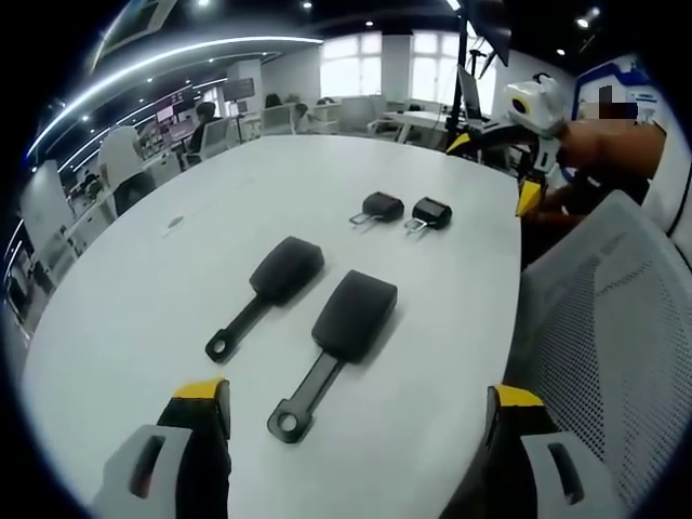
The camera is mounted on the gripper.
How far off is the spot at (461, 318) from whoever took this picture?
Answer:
Around 20.4 centimeters.
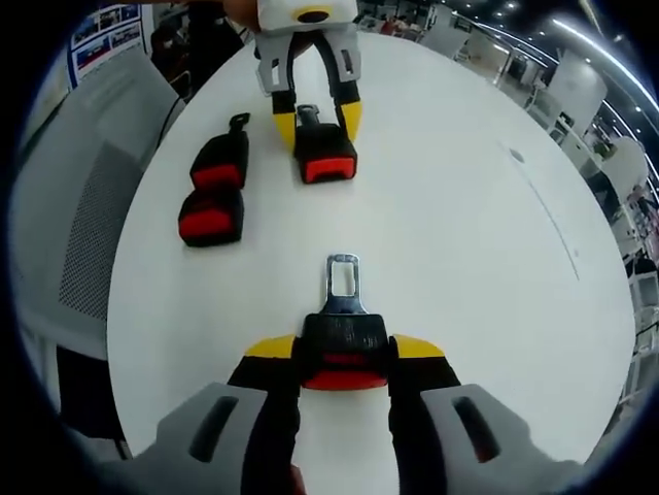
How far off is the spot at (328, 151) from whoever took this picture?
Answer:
Around 17.9 centimeters.
